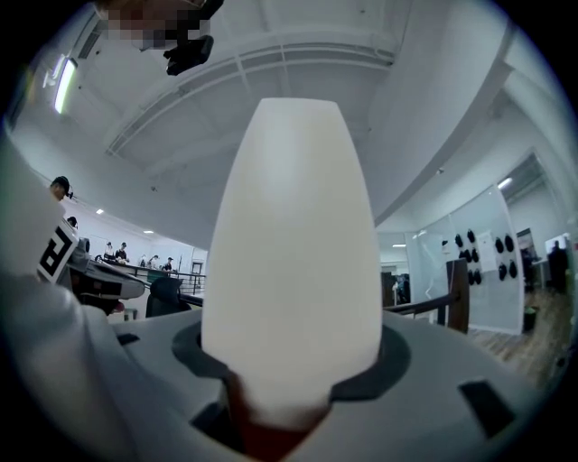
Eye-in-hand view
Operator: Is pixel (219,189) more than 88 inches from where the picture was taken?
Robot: Yes.
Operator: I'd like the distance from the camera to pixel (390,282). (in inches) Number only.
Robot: 75.4
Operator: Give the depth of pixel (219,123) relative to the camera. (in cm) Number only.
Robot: 184.6
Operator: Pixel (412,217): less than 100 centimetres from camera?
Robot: No.
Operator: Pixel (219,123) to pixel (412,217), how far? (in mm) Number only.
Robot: 4849
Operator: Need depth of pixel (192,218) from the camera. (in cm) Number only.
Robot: 448.7
